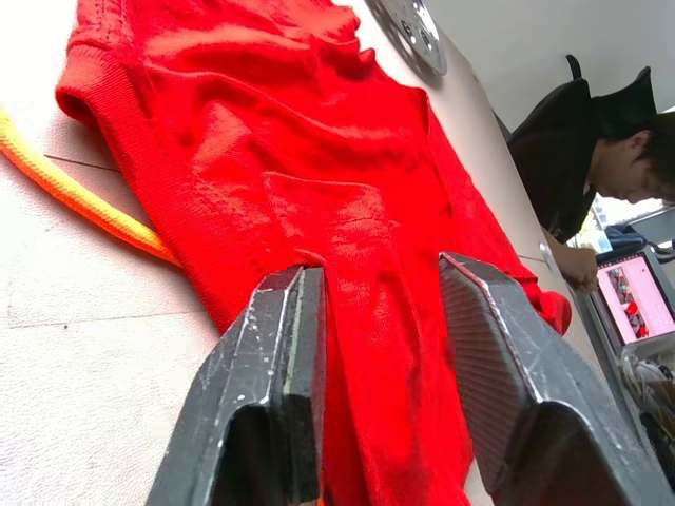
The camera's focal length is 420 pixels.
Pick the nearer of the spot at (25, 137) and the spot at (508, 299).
spot at (508, 299)
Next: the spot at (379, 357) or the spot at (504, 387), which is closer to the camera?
spot at (504, 387)
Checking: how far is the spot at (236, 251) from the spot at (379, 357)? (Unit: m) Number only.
0.053
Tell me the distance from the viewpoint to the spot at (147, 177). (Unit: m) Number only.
0.108
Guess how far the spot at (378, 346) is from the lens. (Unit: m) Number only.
0.127
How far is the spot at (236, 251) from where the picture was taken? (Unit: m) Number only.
0.109
